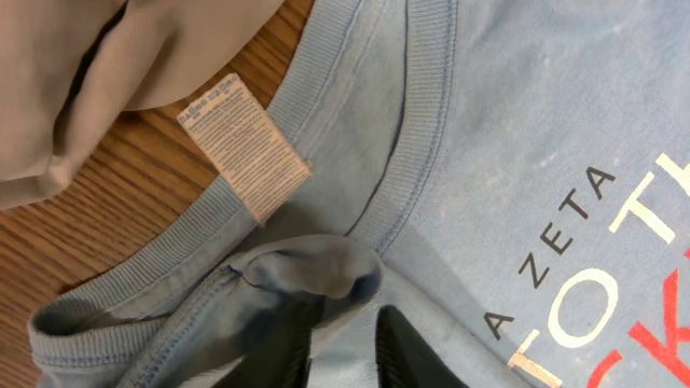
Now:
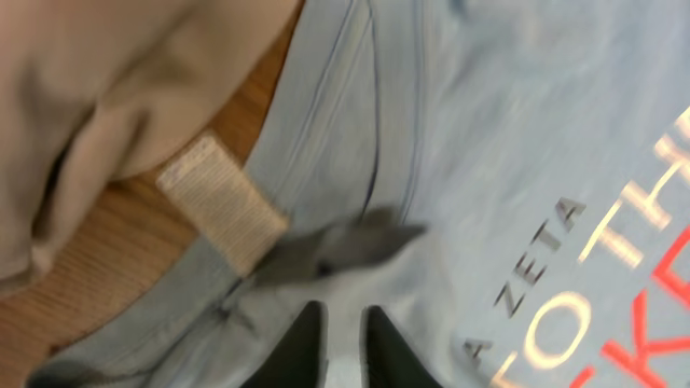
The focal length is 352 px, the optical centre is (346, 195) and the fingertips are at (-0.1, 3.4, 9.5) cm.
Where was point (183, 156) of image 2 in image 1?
[207, 93]
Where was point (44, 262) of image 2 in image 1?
[62, 177]
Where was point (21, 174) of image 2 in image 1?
[49, 53]
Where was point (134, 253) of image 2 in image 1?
[151, 192]
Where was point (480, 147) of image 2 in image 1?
[509, 102]
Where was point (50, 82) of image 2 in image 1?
out of view
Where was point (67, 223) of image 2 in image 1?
[88, 133]
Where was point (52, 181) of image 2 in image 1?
[78, 82]
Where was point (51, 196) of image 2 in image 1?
[75, 99]
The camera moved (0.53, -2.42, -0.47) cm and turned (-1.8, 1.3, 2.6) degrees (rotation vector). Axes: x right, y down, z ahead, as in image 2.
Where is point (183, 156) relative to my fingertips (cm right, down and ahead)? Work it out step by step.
In image 1: (207, 93)
Lens distortion: small
With the camera's turn undone = (207, 93) rotated by (1.8, -1.3, -2.6) degrees = (191, 87)
Disparity in y = 87 - 156 = -69 px
Pixels from centre = 87 - 195 = -108 px
Depth = (focal length × move down - pixels from centre × move ahead) / disparity = (352 × (-2.42) - (-108) × (-0.47)) / (-69) = (-851.84 - 50.76) / (-69) = -902.6 / (-69) = 13.1 cm
Right of the camera = (x - centre x) × depth / focal length = (183 - 346) × 13.1 / 352 = -6.1 cm
Down from the camera = (y - centre y) × depth / focal length = (156 - 195) × 13.1 / 352 = -1.5 cm
Offset = (right, down, depth) - fingertips = (-6.1, -1.5, 13.1) - (-0.1, 3.4, 9.5) = (-6.0, -4.9, 3.6) cm
If I closed now, would that point be between the fingertips? no
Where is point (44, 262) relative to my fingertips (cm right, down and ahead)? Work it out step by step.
In image 1: (62, 177)
Lens distortion: small
With the camera's turn undone = (62, 177) rotated by (1.8, -1.3, -2.6) degrees = (47, 179)
Disparity in y = 179 - 262 = -83 px
Pixels from centre = 179 - 195 = -16 px
Depth = (focal length × move down - pixels from centre × move ahead) / disparity = (352 × (-2.42) - (-16) × (-0.47)) / (-83) = (-851.84 - 7.52) / (-83) = -859.36 / (-83) = 10.4 cm
Right of the camera ≈ -9.1 cm
Down from the camera ≈ 2.0 cm
Offset = (right, down, depth) - fingertips = (-9.1, 2.0, 10.4) - (-0.1, 3.4, 9.5) = (-9.0, -1.4, 0.9) cm
If I closed now, would that point be between the fingertips? no
